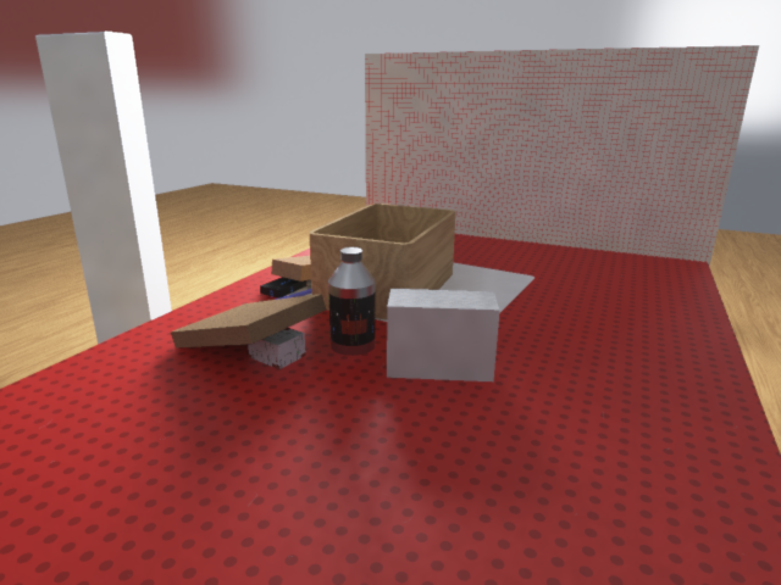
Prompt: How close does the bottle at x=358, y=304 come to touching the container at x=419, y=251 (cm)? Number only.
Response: 7.4

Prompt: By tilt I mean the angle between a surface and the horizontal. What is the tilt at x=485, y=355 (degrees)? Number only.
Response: 90

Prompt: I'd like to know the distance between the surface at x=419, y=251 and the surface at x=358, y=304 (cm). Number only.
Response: 18.4

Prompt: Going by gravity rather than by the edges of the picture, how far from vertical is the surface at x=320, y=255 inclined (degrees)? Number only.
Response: 0

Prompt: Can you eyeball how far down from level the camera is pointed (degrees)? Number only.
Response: 20

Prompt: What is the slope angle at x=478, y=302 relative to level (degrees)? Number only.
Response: 0

